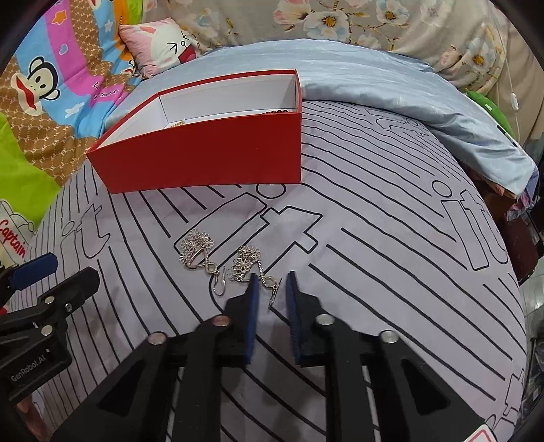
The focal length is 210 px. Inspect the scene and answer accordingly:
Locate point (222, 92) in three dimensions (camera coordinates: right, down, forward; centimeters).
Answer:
(-7.6, -20.6, 26.4)

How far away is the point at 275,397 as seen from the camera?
0.09 m

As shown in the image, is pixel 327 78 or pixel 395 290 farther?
pixel 327 78

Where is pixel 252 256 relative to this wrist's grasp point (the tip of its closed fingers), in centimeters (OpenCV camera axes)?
(-1.5, -1.8, 1.1)

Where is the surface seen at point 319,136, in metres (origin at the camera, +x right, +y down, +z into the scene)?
(0.053, -0.106, 0.223)

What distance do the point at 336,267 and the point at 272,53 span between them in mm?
795

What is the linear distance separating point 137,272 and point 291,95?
0.29 meters

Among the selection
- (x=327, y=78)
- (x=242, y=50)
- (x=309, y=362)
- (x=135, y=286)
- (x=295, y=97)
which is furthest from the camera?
(x=242, y=50)

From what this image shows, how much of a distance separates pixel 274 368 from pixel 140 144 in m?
0.20

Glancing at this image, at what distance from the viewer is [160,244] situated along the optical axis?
15.1 centimetres

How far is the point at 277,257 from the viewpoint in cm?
13.8

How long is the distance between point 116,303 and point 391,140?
13.06 inches

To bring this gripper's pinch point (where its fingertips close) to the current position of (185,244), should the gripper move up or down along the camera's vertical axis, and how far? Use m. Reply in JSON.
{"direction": "up", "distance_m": 0.024}

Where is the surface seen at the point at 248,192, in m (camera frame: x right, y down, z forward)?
(-0.021, -0.030, 0.176)

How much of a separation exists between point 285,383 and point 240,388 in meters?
0.03

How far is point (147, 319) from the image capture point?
0.380 feet

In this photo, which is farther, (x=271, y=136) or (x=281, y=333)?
(x=271, y=136)

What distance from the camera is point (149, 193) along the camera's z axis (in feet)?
0.62

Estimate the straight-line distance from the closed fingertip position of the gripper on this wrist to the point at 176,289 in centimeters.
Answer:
6.7

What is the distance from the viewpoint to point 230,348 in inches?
2.57

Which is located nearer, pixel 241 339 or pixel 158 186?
pixel 241 339

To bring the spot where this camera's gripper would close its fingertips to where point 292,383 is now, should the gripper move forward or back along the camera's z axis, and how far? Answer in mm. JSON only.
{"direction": "back", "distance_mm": 38}

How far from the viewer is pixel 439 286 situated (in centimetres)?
10.9

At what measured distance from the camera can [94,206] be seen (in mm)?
192

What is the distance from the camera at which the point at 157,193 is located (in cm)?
18.8

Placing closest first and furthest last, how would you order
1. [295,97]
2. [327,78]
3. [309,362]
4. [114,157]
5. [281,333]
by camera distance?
[309,362] < [281,333] < [114,157] < [295,97] < [327,78]

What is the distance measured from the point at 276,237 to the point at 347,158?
0.12 meters
